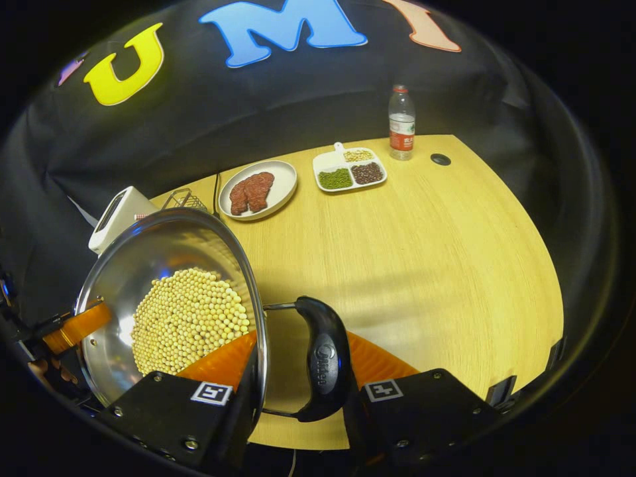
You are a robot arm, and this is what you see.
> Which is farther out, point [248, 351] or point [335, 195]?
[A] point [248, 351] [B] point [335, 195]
[B]
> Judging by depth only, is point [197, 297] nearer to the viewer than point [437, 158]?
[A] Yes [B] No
[A]
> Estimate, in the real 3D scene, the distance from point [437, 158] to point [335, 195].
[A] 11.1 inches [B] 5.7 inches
[A]
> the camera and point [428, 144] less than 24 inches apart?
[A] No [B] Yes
[B]
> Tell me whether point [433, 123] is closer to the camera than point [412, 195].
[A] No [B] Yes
[A]
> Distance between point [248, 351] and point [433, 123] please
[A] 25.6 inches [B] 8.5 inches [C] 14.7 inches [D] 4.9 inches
[A]
